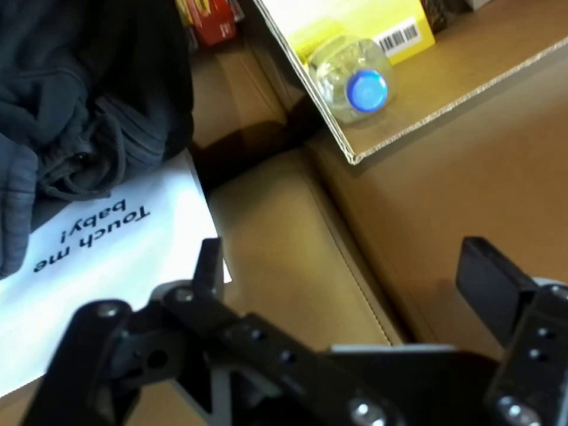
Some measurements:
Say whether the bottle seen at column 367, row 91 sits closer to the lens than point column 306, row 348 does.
No.

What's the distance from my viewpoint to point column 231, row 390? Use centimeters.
9.9 cm.

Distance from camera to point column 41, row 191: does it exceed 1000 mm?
No.

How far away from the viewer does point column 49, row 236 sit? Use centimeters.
44.6 cm.

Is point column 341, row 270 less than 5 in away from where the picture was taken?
No.

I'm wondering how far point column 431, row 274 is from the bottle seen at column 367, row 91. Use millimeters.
196 mm.

